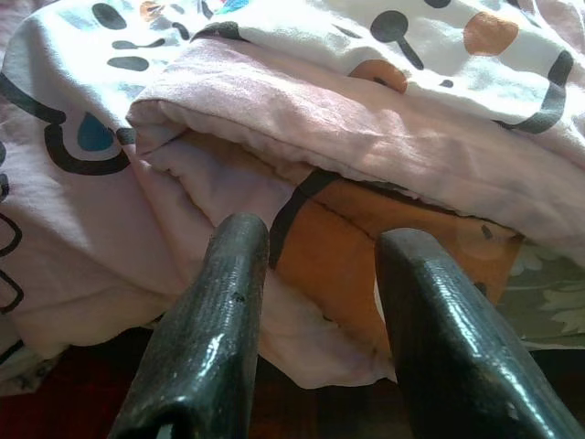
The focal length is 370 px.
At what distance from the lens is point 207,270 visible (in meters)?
0.071

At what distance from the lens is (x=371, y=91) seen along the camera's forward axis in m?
0.174

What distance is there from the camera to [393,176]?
0.172 meters

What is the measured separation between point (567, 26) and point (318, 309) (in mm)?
231

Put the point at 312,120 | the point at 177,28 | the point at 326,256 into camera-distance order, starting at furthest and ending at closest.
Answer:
the point at 177,28, the point at 326,256, the point at 312,120

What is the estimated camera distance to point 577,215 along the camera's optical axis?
0.188m

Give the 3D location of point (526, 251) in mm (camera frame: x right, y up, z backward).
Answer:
(146, -20, -229)

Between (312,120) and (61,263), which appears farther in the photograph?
(61,263)

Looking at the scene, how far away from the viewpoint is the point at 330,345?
0.217 m

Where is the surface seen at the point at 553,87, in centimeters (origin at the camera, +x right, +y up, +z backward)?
(13.7, 7.0, -19.2)

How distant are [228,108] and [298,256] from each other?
8.0cm

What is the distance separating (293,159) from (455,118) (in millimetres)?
79

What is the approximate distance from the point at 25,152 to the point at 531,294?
35.0 cm

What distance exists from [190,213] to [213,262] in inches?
4.93

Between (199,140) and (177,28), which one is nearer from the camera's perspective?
(199,140)

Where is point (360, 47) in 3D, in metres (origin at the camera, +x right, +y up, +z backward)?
(0.032, 0.081, -0.173)

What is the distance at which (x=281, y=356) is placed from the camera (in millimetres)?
220

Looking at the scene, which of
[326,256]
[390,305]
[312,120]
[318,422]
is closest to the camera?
[390,305]

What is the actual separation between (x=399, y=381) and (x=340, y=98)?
0.128 m

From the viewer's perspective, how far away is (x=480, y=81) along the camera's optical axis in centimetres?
18.4

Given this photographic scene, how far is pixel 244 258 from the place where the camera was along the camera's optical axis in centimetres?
7.5

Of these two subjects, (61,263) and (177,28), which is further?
(177,28)

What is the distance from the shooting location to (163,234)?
8.03 inches
